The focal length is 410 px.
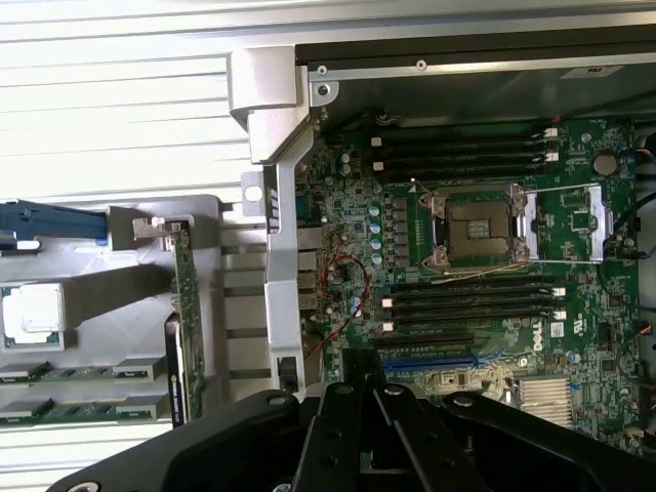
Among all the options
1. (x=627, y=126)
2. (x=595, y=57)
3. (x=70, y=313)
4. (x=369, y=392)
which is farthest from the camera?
(x=627, y=126)

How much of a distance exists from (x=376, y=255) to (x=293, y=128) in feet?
0.561

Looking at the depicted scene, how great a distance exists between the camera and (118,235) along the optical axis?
341 mm

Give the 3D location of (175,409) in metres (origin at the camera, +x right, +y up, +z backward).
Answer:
(-0.114, -0.119, -0.300)

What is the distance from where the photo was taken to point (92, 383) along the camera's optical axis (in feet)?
1.219

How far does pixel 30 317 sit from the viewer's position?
229 mm

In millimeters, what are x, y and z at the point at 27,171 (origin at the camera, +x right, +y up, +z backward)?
(-282, 74, -374)

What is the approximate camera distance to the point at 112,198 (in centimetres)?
37.5

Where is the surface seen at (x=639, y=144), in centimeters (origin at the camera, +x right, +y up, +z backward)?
(27.5, 9.4, -35.2)

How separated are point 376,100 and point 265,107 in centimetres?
9.0

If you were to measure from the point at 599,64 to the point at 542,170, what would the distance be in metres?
0.161

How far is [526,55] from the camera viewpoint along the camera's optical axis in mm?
201

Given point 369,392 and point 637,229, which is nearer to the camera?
point 369,392

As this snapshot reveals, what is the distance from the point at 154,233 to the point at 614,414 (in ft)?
1.386

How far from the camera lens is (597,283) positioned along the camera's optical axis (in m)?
0.360

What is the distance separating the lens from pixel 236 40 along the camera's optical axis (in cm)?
36.8

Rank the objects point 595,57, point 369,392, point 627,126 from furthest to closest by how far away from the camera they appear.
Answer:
1. point 627,126
2. point 595,57
3. point 369,392

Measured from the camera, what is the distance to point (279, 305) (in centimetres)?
20.7

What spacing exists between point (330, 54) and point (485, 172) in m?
0.205

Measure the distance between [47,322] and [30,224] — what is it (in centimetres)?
6.6

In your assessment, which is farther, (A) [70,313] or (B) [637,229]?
(B) [637,229]

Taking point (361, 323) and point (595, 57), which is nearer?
point (595, 57)

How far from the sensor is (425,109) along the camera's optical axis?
303 mm
